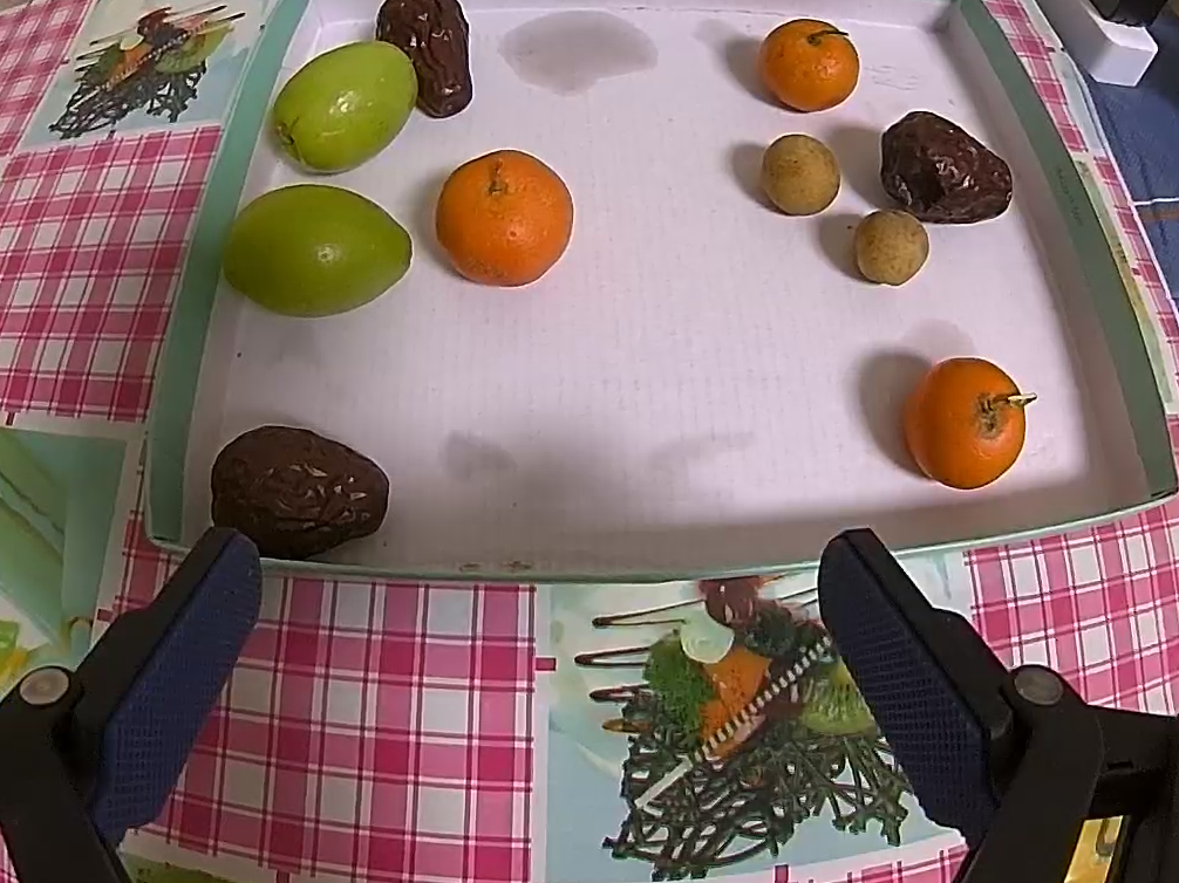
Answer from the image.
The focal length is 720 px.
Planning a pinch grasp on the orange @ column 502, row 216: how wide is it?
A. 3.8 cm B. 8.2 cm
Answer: A. 3.8 cm
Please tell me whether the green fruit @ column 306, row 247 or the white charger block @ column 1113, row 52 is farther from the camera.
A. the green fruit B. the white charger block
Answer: B. the white charger block
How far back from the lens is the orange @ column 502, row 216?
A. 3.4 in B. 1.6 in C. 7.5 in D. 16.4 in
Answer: C. 7.5 in
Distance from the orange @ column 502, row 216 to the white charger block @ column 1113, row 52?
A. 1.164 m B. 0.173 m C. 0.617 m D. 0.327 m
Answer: D. 0.327 m
